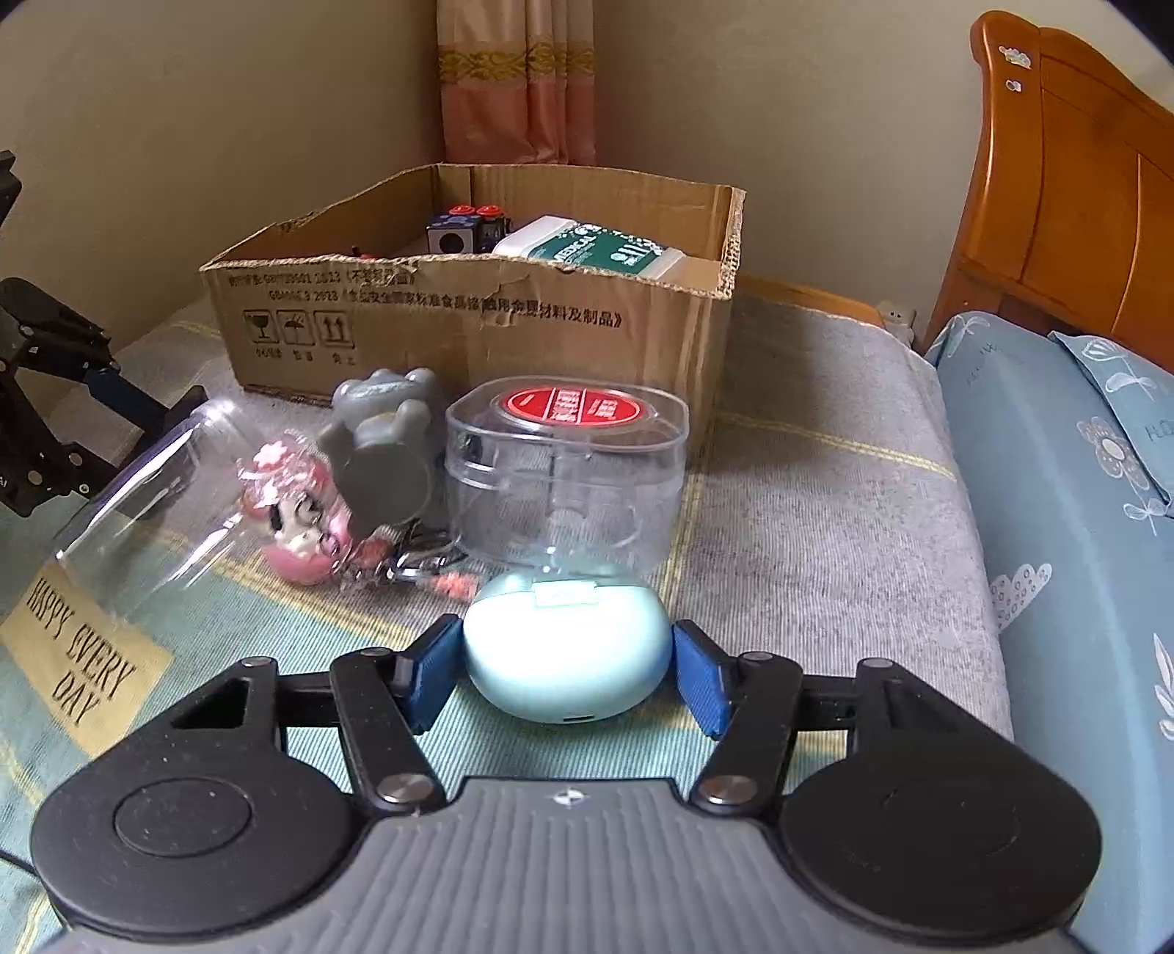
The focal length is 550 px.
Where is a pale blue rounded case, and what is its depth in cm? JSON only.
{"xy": [569, 649], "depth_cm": 12.2}
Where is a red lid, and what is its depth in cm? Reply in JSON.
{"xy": [572, 406], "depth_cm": 14.6}
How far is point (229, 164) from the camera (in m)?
0.41
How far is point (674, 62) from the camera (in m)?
0.77
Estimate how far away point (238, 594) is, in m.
0.17
